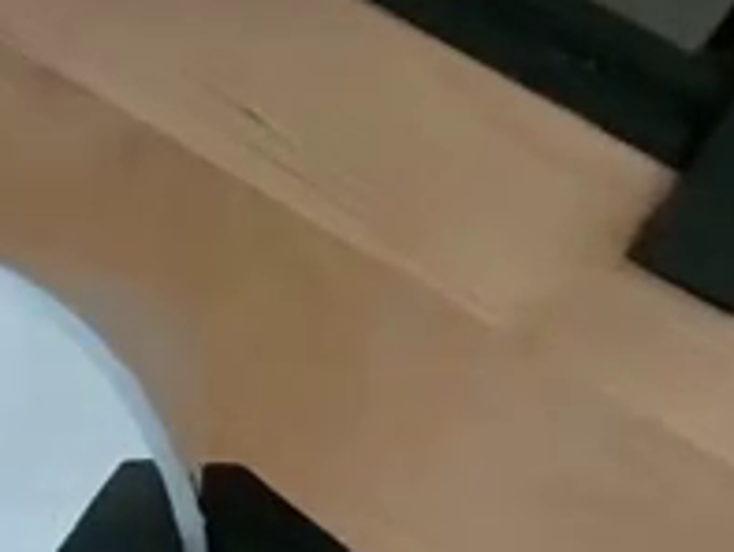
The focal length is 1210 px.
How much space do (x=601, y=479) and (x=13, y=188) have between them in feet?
0.485

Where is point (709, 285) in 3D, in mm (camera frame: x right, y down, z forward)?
(66, 2, 262)

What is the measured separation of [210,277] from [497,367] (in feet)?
0.217

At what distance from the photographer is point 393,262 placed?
273 millimetres

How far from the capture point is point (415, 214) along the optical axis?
0.890ft

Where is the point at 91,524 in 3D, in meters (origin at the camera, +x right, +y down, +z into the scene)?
(-0.020, 0.018, 0.088)

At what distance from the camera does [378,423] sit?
27.9 centimetres

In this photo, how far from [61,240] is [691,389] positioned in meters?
0.141

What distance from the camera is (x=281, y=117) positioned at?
27.1 centimetres

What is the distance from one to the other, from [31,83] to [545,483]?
14.7cm

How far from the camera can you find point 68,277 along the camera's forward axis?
282 millimetres

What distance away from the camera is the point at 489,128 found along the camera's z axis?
0.267 metres

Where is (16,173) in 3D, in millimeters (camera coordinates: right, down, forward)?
(-83, -25, 279)

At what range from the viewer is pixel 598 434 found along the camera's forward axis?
27.4cm

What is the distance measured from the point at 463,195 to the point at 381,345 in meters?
0.037

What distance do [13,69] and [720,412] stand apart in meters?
0.172

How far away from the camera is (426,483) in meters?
0.280

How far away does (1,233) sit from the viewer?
282 millimetres
